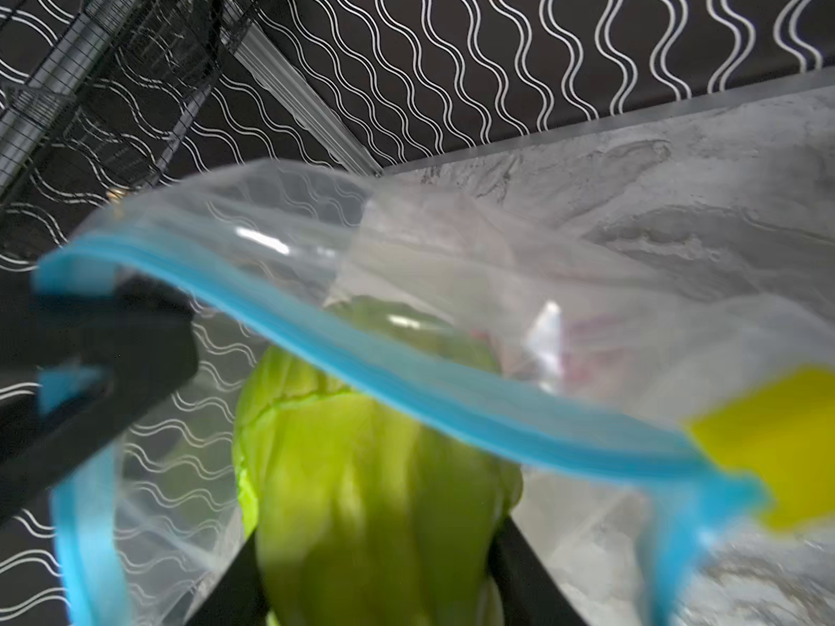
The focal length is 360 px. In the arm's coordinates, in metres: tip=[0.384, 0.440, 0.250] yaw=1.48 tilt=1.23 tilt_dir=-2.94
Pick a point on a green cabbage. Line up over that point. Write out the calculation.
Green cabbage: pixel (361, 473)
Where the gripper would land: (380, 500)
Offset right in the image ≈ 0.020 m (measured in the arm's xy plane; from this camera angle, the point appears left of the landing spot)
Offset up in the image ≈ -0.002 m
Image right, in the arm's axes = (cos(yaw), sin(yaw)) = (cos(1.48), sin(1.48)) = (0.091, 0.996)
Image up, in the arm's axes = (-sin(yaw), cos(yaw)) = (-0.996, 0.091)
Move = offset right × image right + offset up × image up = 0.020 × (0.091, 0.996) + (-0.002) × (-0.996, 0.091) = (0.004, 0.020) m
Target = tip + move = (0.384, 0.440) + (0.004, 0.020) = (0.388, 0.460) m
Length of the move = √(0.004² + 0.020²) = 0.02040 m
Lined up before moving (within 0.02 m)? 0.02040 ≥ 0.02, so no
